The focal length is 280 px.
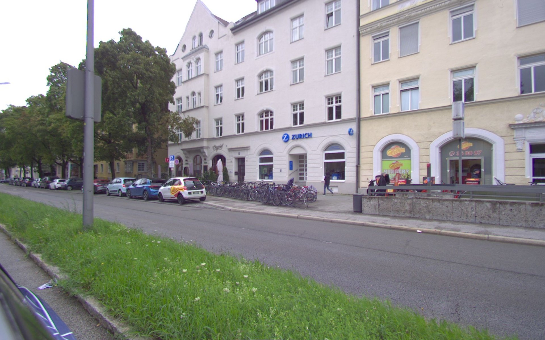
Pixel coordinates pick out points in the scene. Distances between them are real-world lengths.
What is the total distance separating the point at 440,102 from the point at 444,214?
1005cm

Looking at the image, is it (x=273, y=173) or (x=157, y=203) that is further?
(x=273, y=173)

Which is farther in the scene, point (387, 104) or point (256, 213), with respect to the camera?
point (387, 104)

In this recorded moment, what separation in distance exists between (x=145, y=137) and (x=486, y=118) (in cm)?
2510

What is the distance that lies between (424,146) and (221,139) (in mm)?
19118

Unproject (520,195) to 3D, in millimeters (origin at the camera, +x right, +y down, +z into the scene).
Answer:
(7378, 752, 8296)

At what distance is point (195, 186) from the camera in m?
17.0

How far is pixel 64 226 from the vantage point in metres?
5.76

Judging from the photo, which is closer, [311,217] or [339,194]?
[311,217]

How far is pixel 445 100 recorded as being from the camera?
16.4 metres

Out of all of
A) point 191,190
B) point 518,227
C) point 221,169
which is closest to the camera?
point 518,227

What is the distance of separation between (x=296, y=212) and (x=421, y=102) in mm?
11184

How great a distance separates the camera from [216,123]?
1214 inches

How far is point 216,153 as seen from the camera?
3021cm

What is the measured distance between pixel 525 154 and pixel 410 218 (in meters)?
9.40

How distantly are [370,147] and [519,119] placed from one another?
302 inches

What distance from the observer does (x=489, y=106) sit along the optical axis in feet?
49.5

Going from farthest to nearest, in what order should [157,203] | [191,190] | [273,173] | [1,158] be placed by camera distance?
[1,158]
[273,173]
[157,203]
[191,190]

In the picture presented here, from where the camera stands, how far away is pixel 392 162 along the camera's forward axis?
18.5m

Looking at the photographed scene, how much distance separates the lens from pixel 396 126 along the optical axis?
59.6ft

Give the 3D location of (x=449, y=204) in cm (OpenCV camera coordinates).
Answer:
(581, 111, 909)

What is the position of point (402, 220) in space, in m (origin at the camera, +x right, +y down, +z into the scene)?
(4.49, 1.67, 9.48)

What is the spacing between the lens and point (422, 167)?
17.1 metres
